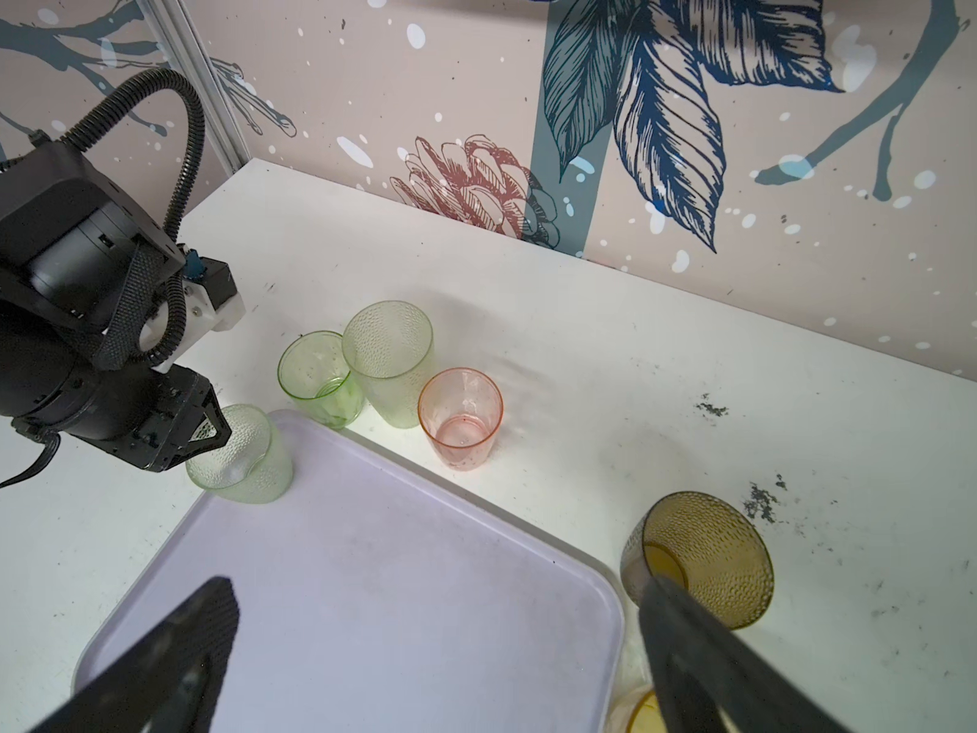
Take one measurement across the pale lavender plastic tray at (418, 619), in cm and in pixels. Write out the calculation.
Real size ≈ 39.6 cm
Opposite edges: (164, 544), (612, 680)
Size in the image = √((612 - 164)² + (680 - 544)²) = 468 px
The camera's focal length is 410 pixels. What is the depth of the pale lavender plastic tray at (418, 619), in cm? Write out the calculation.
Distance from the camera = focal length × real size / size in the image = 410 × 39.6 / 468 = 34.7 cm
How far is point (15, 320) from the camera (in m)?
0.189
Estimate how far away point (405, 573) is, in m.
0.357
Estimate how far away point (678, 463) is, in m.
0.390
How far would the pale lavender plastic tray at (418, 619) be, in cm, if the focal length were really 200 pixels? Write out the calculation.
Distance from the camera = focal length × real size / size in the image = 200 × 39.6 / 468 = 16.9 cm
